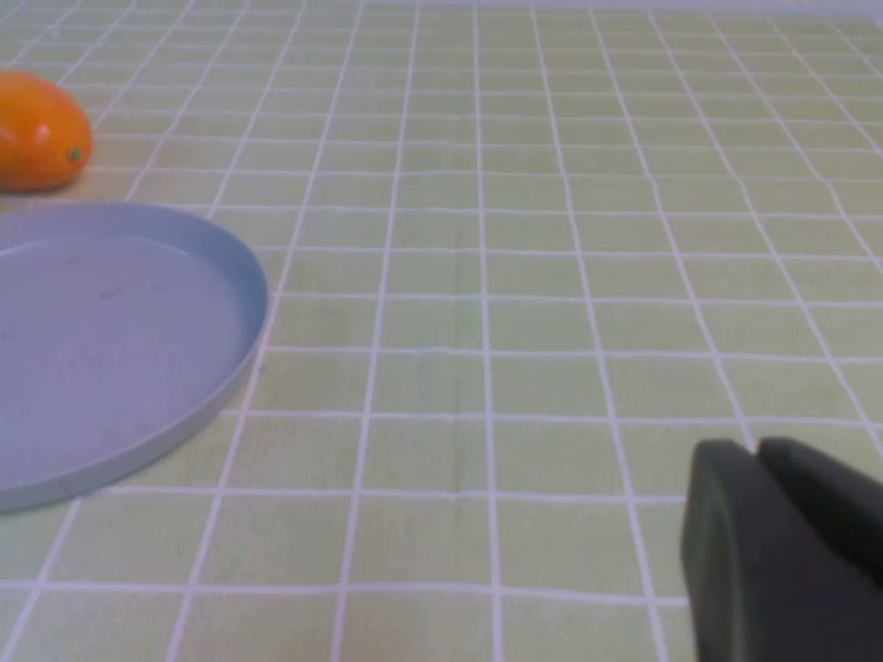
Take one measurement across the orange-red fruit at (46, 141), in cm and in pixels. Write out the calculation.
Real size ≈ 6.2 cm
Edge pixels: (46, 82), (46, 189)
Size in pixels = 189 - 82 = 107 px
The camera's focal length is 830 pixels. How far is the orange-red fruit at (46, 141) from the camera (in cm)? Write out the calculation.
Distance from the camera = focal length · real size / size in pixels = 830 · 6.2 / 107 = 48.1 cm
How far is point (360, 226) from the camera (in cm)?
48.7
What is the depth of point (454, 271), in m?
0.450
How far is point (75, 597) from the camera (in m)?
0.284
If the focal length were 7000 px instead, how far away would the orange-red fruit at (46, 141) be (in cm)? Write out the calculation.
Distance from the camera = focal length · real size / size in pixels = 7000 · 6.2 / 107 = 405.6 cm
